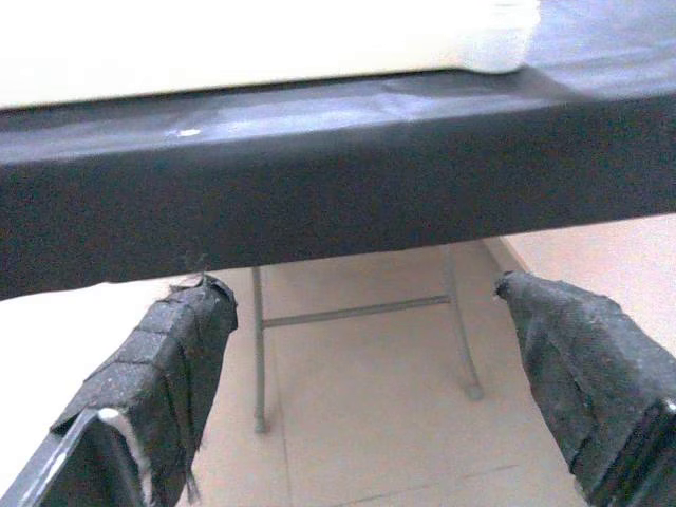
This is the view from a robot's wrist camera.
What distance separates the point at (104,180) from the camera? 25.3 centimeters.
The point at (501,285) is it farther from camera than the point at (627,77)? Reply YES or NO. NO.
The hanging black cloth at (318,201) to the point at (104,180), how far? 12.7 centimeters.
Which one is more distant from the lens: the point at (200,355) or the hanging black cloth at (318,201)? The hanging black cloth at (318,201).
Range to the point at (564,102)? 24.0 centimeters.
